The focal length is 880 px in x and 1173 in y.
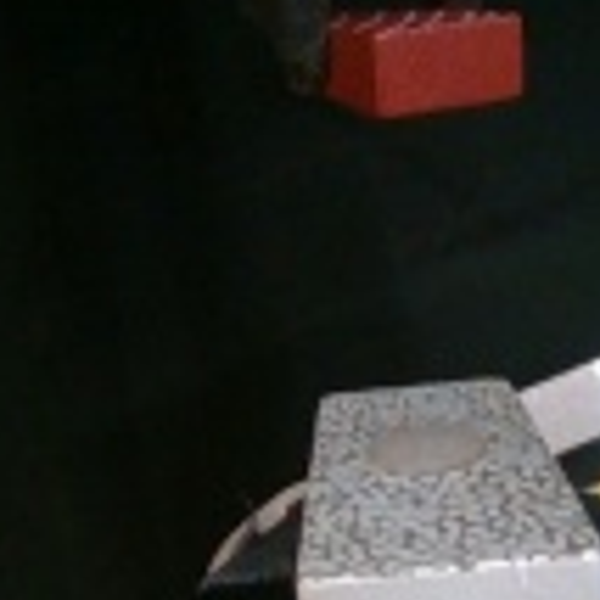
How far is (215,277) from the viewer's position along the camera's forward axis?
13.78 inches

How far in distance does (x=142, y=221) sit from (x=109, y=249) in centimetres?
1.6

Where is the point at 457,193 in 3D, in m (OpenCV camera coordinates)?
(0.061, -0.031, 0.343)

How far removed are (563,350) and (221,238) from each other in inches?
5.36

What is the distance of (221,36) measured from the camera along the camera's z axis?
0.385 m

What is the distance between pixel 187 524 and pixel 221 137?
12.1 cm

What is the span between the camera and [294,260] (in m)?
0.347

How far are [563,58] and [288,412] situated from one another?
154mm

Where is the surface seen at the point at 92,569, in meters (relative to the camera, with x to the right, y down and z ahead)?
(-0.074, 0.073, 0.321)

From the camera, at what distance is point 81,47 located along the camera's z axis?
39.5 cm

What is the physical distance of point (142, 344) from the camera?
0.346m

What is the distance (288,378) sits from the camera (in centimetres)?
33.2

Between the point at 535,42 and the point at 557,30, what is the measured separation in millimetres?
10

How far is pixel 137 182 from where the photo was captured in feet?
1.212

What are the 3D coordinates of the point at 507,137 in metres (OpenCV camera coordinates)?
(0.082, -0.048, 0.347)

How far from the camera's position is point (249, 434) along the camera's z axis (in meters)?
0.327

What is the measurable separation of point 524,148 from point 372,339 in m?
0.083

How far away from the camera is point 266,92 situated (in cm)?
37.2
